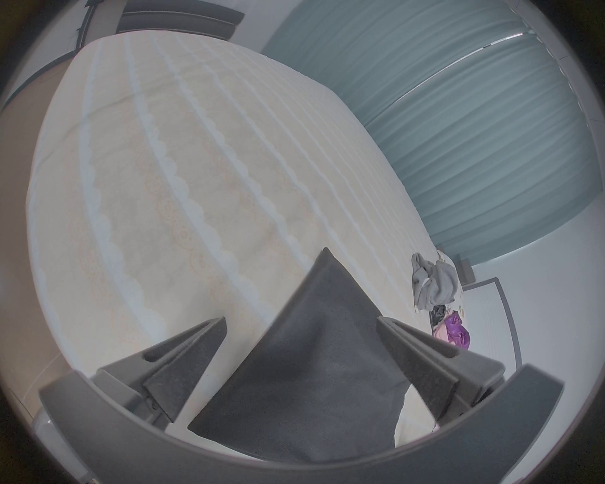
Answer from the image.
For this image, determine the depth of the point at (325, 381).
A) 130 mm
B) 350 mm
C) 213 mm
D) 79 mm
A)
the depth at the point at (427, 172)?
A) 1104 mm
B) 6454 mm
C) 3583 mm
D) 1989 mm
A)
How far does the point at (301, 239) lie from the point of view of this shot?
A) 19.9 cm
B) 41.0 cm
A)
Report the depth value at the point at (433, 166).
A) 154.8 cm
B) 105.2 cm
B)
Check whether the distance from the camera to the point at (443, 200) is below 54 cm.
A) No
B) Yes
A)
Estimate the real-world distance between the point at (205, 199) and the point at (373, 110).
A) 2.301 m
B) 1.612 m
B)
